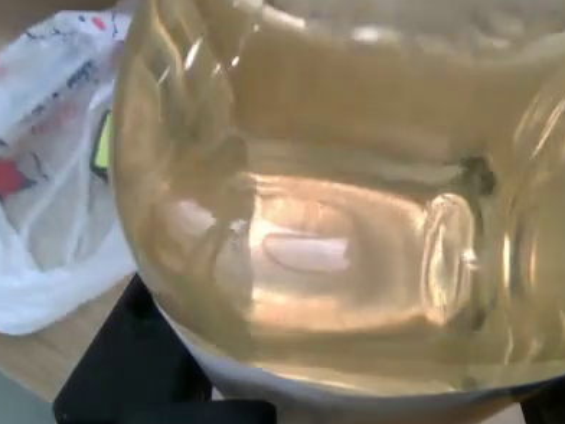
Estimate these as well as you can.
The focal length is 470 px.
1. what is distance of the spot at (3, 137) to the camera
Measured from the camera, the spot at (3, 137) is 41.4 centimetres away.
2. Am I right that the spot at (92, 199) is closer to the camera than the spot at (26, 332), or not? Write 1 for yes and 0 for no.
0
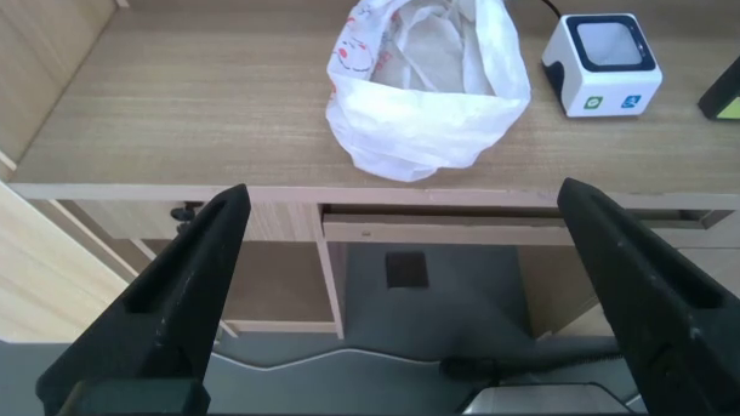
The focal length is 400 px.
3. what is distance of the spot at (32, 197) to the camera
Measured from the camera, the spot at (32, 197) is 43.6 centimetres away.
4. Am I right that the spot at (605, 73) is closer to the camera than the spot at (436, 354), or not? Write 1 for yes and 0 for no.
1
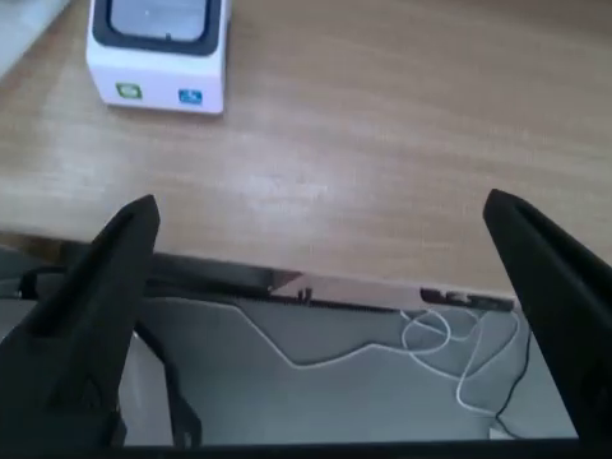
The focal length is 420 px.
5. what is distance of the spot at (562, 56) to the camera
Measured from the camera, the spot at (562, 56) is 42.1 centimetres away.
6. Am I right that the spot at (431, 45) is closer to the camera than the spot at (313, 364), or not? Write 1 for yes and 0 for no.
1
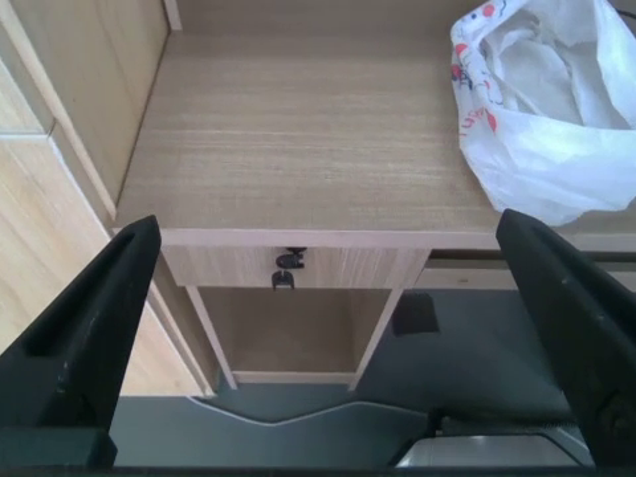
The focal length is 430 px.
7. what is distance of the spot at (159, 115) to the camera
Measured from the camera, the spot at (159, 115) is 48.6 centimetres away.
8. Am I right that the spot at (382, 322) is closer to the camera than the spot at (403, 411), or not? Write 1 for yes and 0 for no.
1
